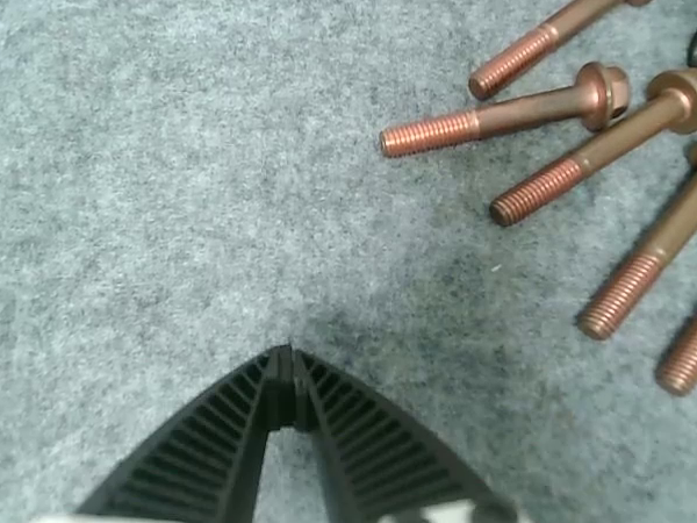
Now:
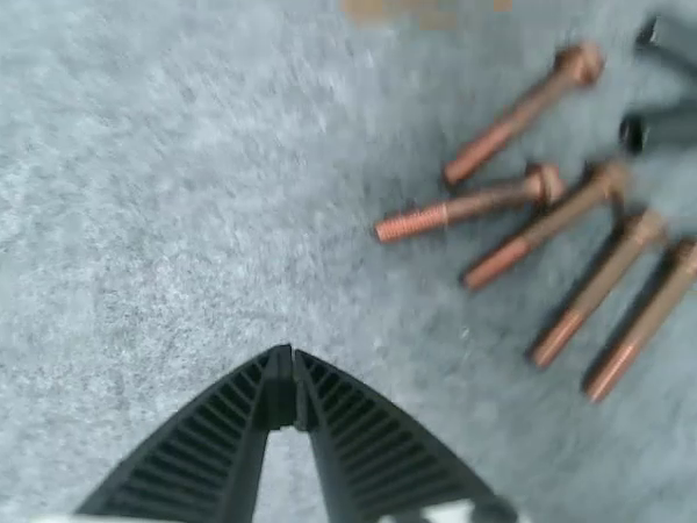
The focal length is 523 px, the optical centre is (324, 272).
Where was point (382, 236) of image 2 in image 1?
[390, 147]
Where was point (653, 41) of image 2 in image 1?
out of view
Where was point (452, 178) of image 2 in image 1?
[484, 84]
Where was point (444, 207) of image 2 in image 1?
[474, 115]
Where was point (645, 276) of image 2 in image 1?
out of view
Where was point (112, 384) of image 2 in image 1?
[1, 310]
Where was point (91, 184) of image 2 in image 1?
[33, 63]
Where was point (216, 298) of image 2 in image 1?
[164, 210]
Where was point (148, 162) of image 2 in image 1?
[108, 44]
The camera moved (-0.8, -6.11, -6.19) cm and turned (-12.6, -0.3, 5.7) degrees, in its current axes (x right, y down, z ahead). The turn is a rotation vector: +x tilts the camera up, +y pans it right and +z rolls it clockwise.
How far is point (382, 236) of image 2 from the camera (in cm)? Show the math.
Match in image 1: (390, 147)
Lens distortion: small
Without the rotation = (390, 147) rotated by (12.6, 0.3, -5.7) degrees = (379, 10)
Disparity in y = 10 − 236 = -226 px
Pixels from centre = 10 − 272 = -262 px
Depth = (focal length × move down − pixels from centre × move ahead) / disparity = (523 × (-6.11) − (-262) × (-6.19)) / (-226) = (-3195.53 − 1621.78) / (-226) = -4817.31 / (-226) = 21.3 cm
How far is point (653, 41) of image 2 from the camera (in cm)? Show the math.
Match in image 1: out of view, so can't triangulate
Estimated depth ≈ 21.5 cm
